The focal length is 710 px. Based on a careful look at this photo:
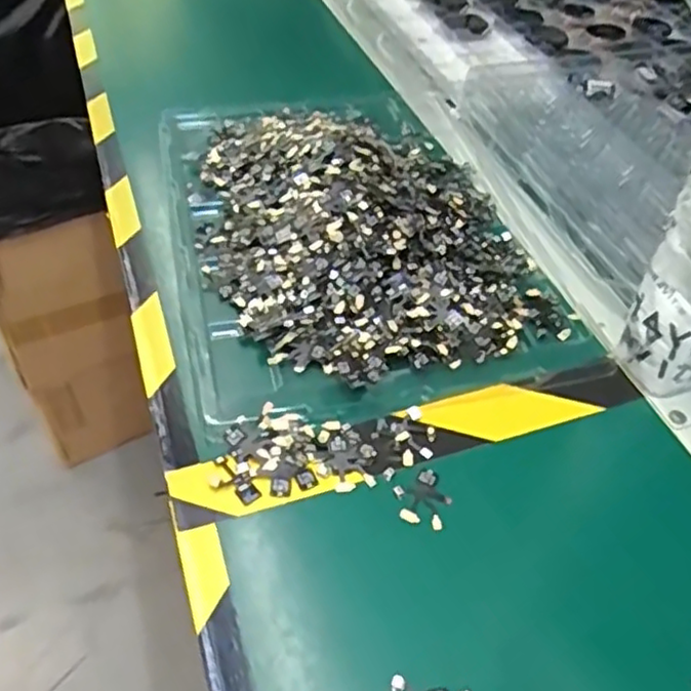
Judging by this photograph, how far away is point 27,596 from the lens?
113.1 centimetres

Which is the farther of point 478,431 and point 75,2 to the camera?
point 75,2

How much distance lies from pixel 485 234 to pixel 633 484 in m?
0.233

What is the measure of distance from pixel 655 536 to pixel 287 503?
0.204 m

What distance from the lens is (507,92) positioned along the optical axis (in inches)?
25.96

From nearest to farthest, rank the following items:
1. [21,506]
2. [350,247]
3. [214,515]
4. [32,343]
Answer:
[214,515] < [350,247] < [32,343] < [21,506]

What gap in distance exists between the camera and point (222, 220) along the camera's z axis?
1.826ft

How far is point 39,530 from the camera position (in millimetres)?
1206

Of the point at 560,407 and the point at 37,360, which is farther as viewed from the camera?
the point at 37,360

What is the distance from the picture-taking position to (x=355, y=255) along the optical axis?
50.6 centimetres

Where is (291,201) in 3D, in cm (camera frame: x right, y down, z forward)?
(-4.2, -11.2, 54.7)

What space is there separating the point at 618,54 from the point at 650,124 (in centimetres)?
14.4

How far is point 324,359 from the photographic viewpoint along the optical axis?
1.491ft

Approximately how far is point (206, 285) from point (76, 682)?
802mm

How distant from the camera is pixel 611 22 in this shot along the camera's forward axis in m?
0.873

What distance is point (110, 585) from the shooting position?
112.7 cm

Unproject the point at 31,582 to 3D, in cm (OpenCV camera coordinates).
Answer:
(-50.8, 38.4, 114.3)

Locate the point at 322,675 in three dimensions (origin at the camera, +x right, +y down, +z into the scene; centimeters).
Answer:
(-1.1, 15.4, 33.0)

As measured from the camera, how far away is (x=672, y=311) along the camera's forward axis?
1.357 feet

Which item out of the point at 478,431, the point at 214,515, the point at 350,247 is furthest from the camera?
the point at 350,247

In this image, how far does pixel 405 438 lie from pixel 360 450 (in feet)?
0.095

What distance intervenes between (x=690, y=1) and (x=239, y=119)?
25.76 inches

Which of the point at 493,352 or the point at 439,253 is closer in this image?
the point at 493,352
